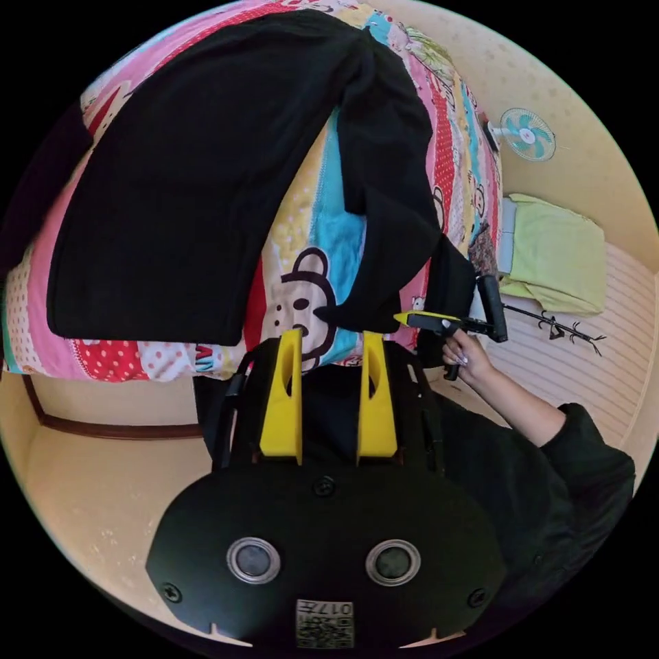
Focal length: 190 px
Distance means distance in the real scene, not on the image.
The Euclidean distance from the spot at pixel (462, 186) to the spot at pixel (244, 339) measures 33.1 inches.
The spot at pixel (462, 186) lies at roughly 18.5 inches from the camera.
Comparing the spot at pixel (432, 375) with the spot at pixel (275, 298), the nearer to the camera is the spot at pixel (275, 298).
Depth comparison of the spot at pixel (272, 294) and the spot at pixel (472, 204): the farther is the spot at pixel (472, 204).
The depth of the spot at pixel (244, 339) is 9.9 inches.
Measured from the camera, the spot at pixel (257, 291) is 9.7 inches away.
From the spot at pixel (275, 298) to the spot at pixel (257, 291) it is 1.1 inches.
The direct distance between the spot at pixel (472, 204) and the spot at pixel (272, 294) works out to 33.7 inches.
